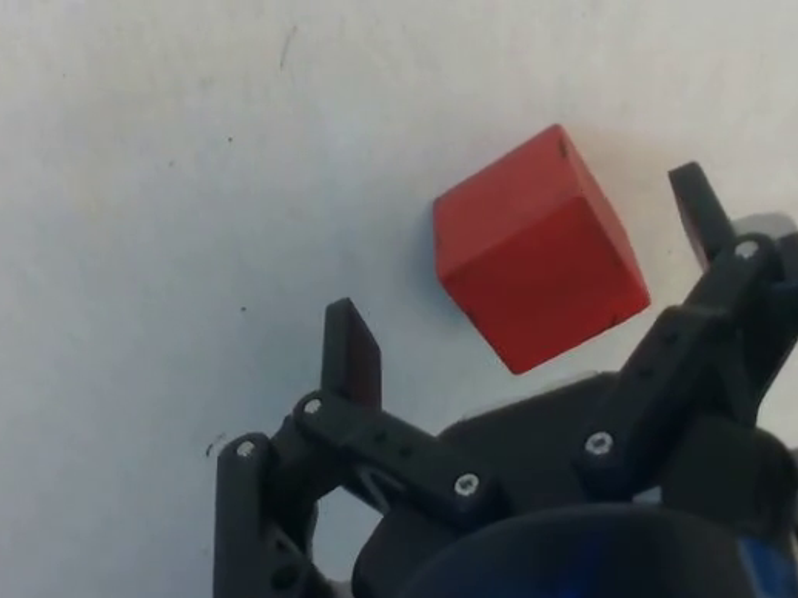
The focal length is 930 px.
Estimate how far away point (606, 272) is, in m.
0.278
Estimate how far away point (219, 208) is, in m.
0.327
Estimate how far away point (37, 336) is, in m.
0.365
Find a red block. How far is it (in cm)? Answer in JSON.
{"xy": [535, 258], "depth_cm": 27.6}
